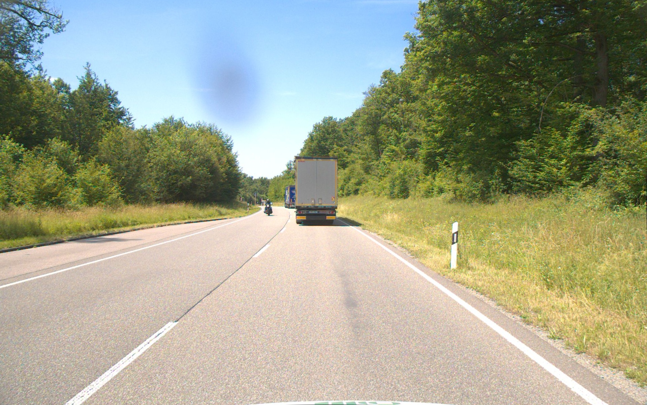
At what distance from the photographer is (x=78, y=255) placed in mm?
15069

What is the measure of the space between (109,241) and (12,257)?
5.43 meters

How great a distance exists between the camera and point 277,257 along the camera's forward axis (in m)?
14.7

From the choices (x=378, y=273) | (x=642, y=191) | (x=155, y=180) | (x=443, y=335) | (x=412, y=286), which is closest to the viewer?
(x=443, y=335)

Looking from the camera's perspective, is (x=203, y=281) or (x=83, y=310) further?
(x=203, y=281)

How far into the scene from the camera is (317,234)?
82.0 feet

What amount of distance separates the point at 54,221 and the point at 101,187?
14616 mm

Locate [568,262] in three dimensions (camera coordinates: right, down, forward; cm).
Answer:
(439, 110, 995)

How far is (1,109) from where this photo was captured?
45.8 m

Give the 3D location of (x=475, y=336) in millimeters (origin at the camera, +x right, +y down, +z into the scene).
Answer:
(1643, 1468, 6089)

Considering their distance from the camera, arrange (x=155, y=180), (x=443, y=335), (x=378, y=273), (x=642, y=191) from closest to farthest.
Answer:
(x=443, y=335)
(x=378, y=273)
(x=642, y=191)
(x=155, y=180)

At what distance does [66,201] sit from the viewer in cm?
3463

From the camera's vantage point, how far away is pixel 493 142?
115ft

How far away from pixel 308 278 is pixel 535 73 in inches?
935

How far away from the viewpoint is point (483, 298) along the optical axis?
8796mm

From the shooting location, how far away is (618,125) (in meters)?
16.6

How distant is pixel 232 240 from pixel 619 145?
13756 millimetres

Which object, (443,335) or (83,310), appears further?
(83,310)

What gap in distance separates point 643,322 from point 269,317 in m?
5.09

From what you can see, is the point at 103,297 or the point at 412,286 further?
the point at 412,286

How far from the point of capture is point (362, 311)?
7.59 m

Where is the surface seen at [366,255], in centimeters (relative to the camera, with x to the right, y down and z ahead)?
(107, 151, 1542)

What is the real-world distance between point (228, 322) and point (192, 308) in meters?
0.84
